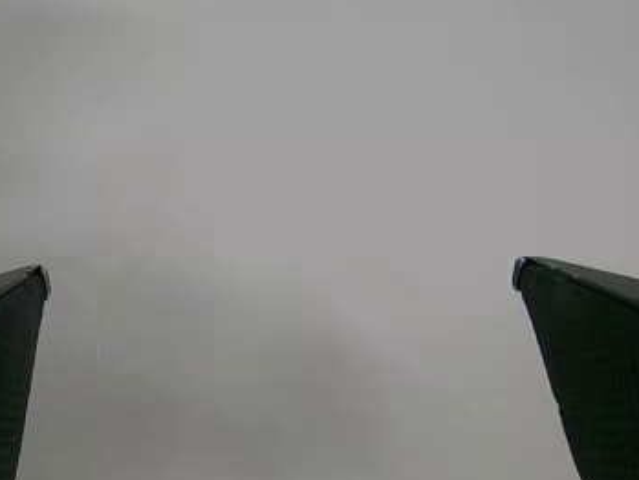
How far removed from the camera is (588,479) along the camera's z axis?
9.5cm

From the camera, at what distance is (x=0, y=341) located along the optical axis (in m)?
0.080

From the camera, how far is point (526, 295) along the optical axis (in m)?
0.112

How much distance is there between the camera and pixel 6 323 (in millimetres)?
81

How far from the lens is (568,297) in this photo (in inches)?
3.84
